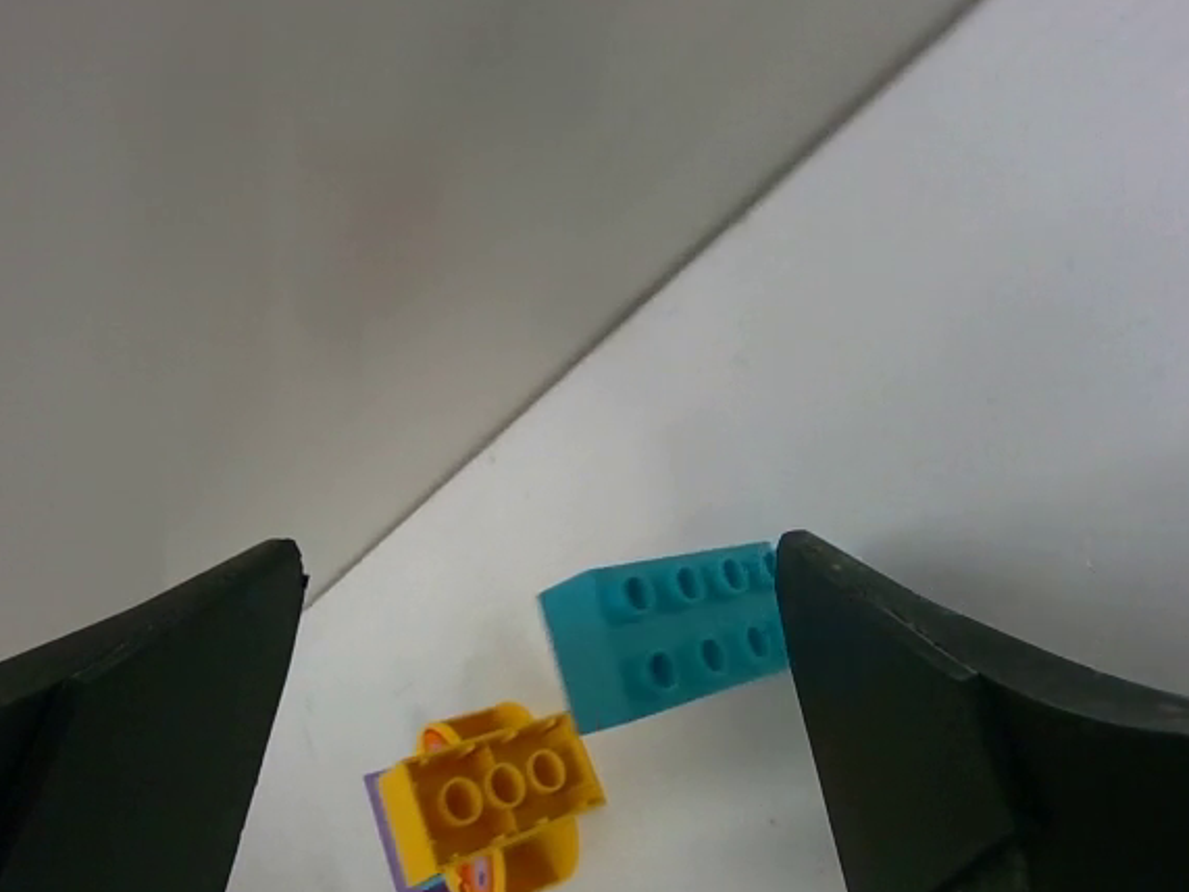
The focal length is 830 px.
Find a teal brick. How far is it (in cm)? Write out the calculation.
Location: (677, 638)
Endpoints: (653, 560), (693, 698)
Apparent size = √((693 - 653)² + (698 - 560)²) = 144 px
Real size ≈ 3.0 cm
Distance from the camera = focal length · real size / apparent size = 830 · 3.0 / 144 = 17.3 cm
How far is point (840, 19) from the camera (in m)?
0.17
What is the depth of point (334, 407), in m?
0.25
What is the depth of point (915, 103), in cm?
18.2
